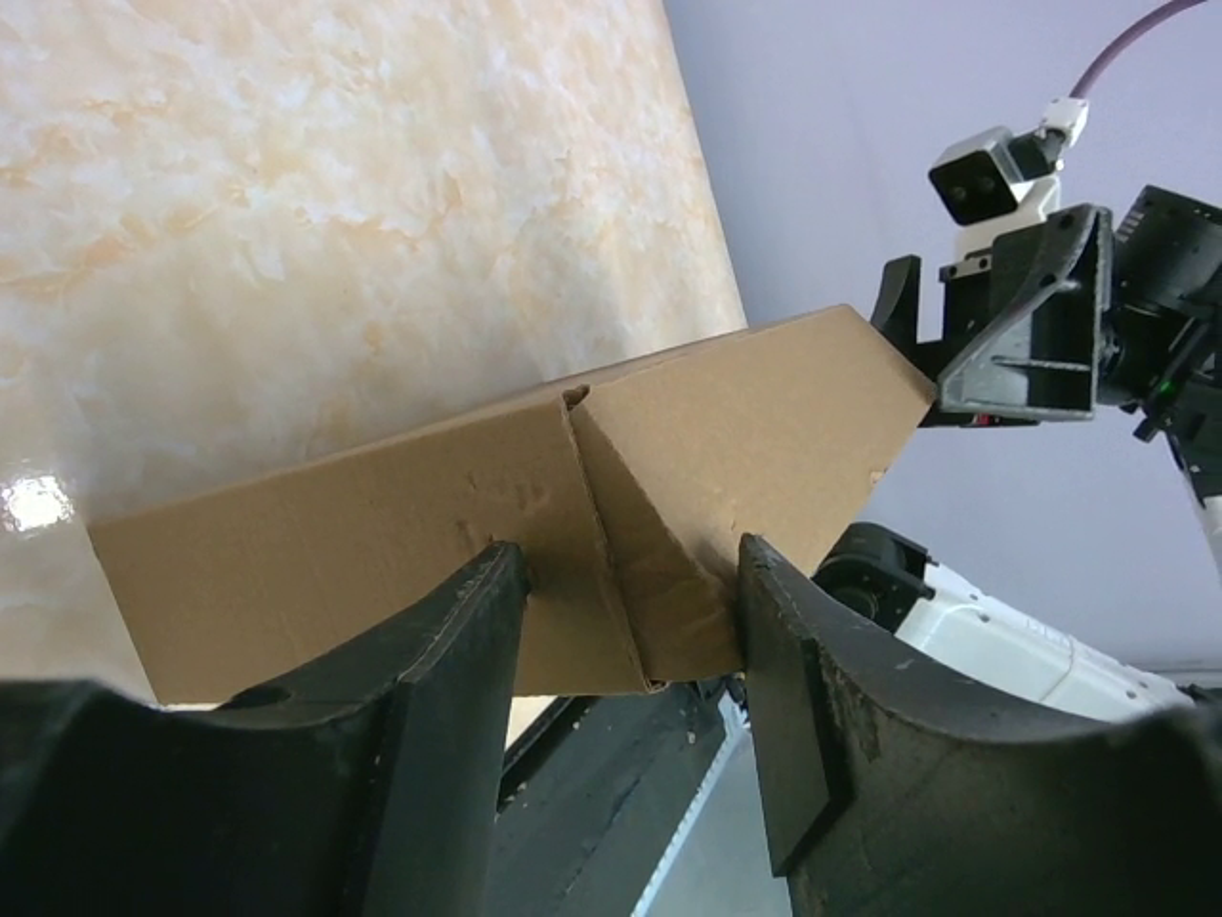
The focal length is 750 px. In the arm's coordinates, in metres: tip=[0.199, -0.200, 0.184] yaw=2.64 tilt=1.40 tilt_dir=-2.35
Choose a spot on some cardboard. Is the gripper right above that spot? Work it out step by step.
Cardboard: pixel (631, 472)
Spot straight below the gripper: (625, 555)
Gap right in the image ≈ -0.016 m
Gap up in the image ≈ 0.011 m
Image right, in the arm's axes = (cos(yaw), sin(yaw)) = (cos(2.64), sin(2.64)) = (-0.877, 0.481)
Image up, in the arm's axes = (-sin(yaw), cos(yaw)) = (-0.481, -0.877)
Move = gap right × image right + gap up × image up = -0.016 × (-0.877, 0.481) + 0.011 × (-0.481, -0.877) = (0.009, -0.017) m
New position = tip + move = (0.199, -0.200) + (0.009, -0.017) = (0.208, -0.217) m
Length of the move = √(0.009² + (-0.017)²) = 0.019 m
Lined up (within 0.02 m)? 0.019 < 0.02, so yes
